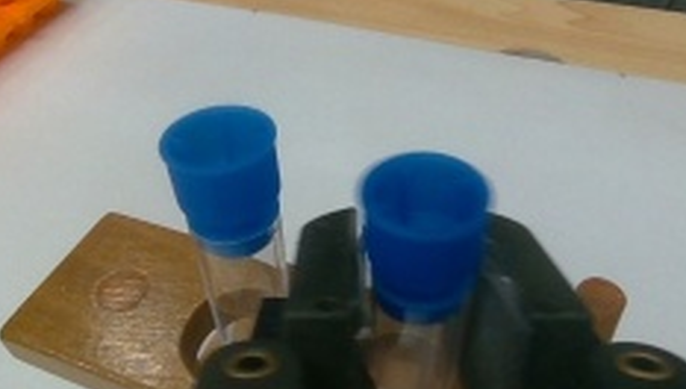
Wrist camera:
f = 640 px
What's the camera's distance to point column 622, row 201? No need to be exact.
Somewhere near 0.24 m.
So is point column 546, row 134 further from the camera than 0.4 m, would you say?
No.
Is it point column 216, row 246 or point column 393, row 169 that's closer to the camera?
The nearer one is point column 393, row 169.
Is point column 157, row 184 nearer to the camera than point column 83, row 378, or the other way round?
I'd say point column 83, row 378.
What distance is there between point column 546, row 134 and point column 216, row 246? No need to be exact.
roughly 0.21 m
Checking: how far is point column 83, row 378 from point column 95, row 213? No need to be exact.
Straight line: 0.16 m.
What distance separates point column 95, row 213 from the camera? No need to be exact.
It's roughly 0.27 m from the lens.
